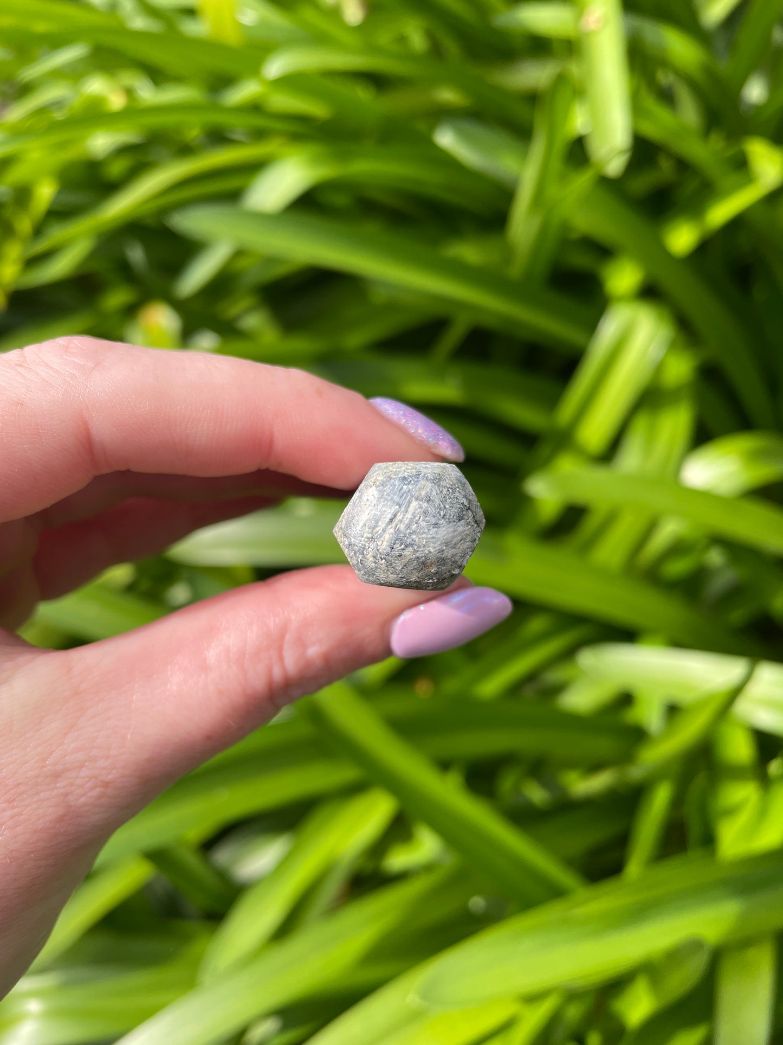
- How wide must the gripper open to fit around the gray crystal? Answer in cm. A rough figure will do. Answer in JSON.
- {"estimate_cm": 2}
